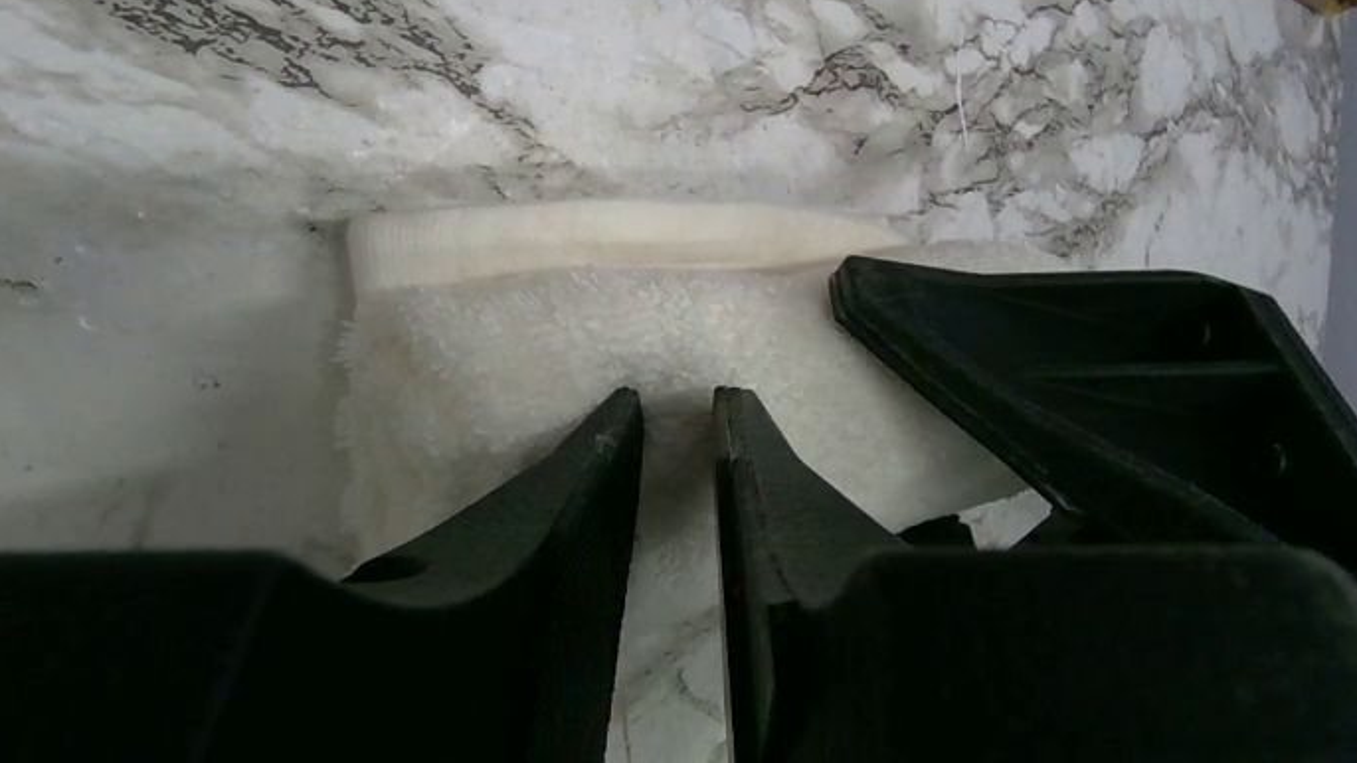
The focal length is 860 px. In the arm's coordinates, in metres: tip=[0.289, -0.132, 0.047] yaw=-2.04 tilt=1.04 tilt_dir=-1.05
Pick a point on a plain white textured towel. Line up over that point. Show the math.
Plain white textured towel: at (542, 303)
Spot straight below the gripper: (674, 405)
Error right in the picture ≈ -0.019 m
Error up in the picture ≈ 0.018 m
Picture right, in the arm's axes = (cos(yaw), sin(yaw)) = (cos(-2.04), sin(-2.04)) = (-0.452, -0.892)
Picture up, in the arm's axes = (-sin(yaw), cos(yaw)) = (0.892, -0.452)
Move = error right · picture right + error up · picture up = -0.019 · (-0.452, -0.892) + 0.018 · (0.892, -0.452) = (0.025, 0.009) m
Target = tip + move = (0.289, -0.132) + (0.025, 0.009) = (0.314, -0.123) m
Length of the move = √(0.025² + 0.009²) = 0.027 m
Lined up before moving (within 0.02 m)? 0.027 ≥ 0.02, so no
